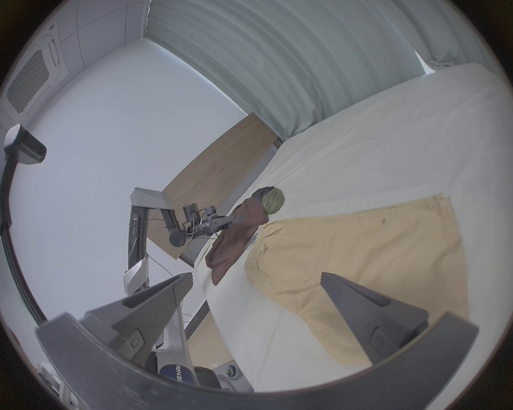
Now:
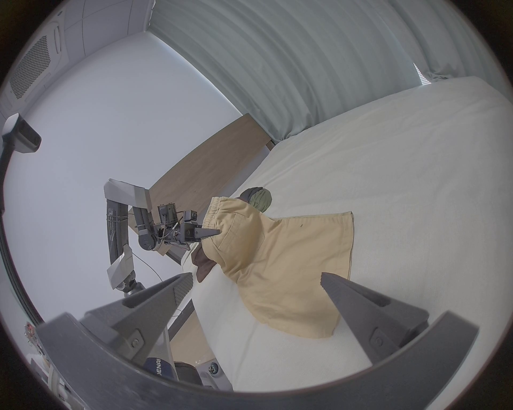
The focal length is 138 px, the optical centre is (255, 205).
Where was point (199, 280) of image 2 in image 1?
[215, 283]
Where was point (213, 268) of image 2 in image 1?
[228, 270]
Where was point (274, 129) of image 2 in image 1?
[281, 127]
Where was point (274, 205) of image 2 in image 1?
[287, 205]
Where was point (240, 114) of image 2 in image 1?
[246, 114]
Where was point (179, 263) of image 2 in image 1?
[192, 266]
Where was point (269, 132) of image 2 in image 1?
[276, 131]
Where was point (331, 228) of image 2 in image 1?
[348, 226]
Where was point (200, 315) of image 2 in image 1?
[216, 317]
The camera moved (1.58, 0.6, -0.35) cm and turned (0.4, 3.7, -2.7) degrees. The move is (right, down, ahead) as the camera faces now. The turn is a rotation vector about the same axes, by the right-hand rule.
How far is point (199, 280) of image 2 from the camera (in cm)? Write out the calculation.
Match in image 1: (215, 283)
Lens distortion: too large to triangulate
Estimated depth ≈ 49.7 cm
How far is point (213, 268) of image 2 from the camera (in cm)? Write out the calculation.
Match in image 1: (228, 270)
Lens distortion: too large to triangulate
Estimated depth ≈ 51.2 cm
